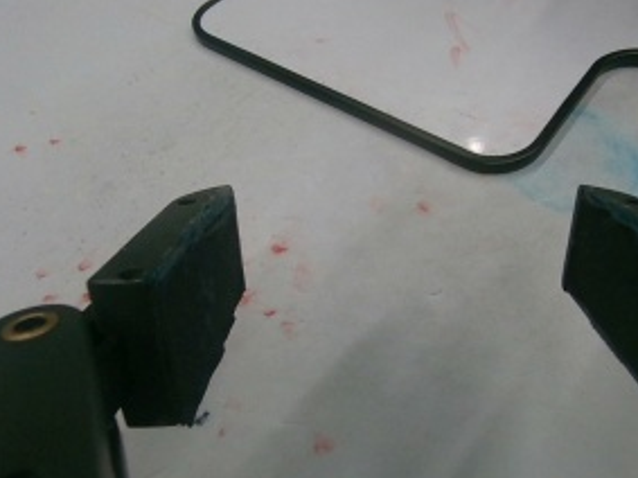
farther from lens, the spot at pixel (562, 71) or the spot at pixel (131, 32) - The spot at pixel (131, 32)
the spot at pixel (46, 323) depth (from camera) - 75 millimetres
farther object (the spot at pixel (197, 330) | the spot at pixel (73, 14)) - The spot at pixel (73, 14)
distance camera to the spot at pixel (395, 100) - 172 millimetres
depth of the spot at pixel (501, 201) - 145 millimetres
